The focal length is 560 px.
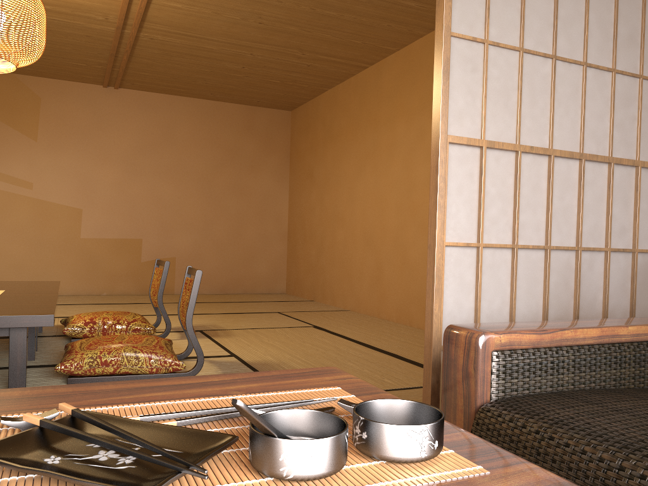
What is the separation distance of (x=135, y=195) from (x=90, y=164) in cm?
62

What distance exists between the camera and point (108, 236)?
675 cm

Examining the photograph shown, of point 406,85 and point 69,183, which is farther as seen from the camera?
point 69,183

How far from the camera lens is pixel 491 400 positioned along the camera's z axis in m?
1.13

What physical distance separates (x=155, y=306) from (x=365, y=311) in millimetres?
2232

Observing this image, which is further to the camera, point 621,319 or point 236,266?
point 236,266

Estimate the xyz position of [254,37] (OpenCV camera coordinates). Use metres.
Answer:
(-0.61, -1.91, 4.96)

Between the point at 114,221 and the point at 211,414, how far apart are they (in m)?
6.66

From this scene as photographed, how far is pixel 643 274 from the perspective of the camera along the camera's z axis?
355 centimetres

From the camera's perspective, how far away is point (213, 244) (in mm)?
7285

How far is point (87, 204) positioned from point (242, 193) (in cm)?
189

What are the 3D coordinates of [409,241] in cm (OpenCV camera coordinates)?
(75, -11, 494)

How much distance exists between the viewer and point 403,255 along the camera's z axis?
503 cm

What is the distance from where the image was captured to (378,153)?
5481mm

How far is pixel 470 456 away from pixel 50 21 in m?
5.32

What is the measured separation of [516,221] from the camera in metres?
1.68

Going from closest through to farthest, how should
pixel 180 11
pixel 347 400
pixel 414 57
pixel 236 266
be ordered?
pixel 347 400
pixel 180 11
pixel 414 57
pixel 236 266

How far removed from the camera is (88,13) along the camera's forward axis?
4541 mm

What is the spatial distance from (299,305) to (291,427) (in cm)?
581

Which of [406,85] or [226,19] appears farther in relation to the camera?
[406,85]

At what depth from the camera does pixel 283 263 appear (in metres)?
7.69

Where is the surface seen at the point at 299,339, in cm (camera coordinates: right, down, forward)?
(-18, 62, 405)

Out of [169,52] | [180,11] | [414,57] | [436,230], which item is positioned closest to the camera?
[436,230]
